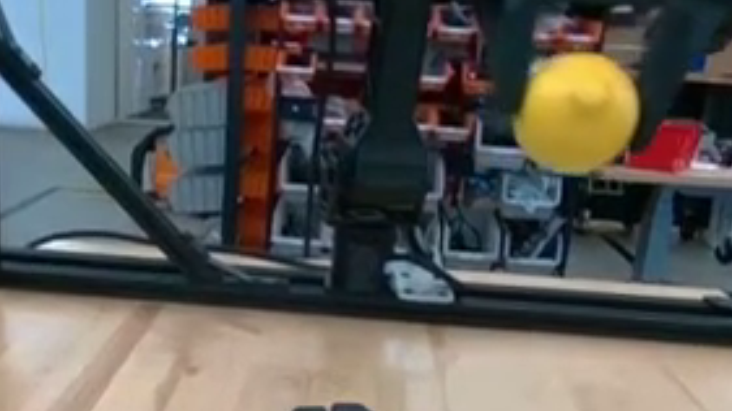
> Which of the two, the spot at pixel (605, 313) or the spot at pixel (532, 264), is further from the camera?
the spot at pixel (532, 264)
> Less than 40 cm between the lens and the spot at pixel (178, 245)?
no
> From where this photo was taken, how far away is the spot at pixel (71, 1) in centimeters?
around 471.1 cm
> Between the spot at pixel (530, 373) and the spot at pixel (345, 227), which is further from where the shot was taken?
the spot at pixel (345, 227)
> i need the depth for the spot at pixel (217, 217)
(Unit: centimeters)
around 276.9 cm
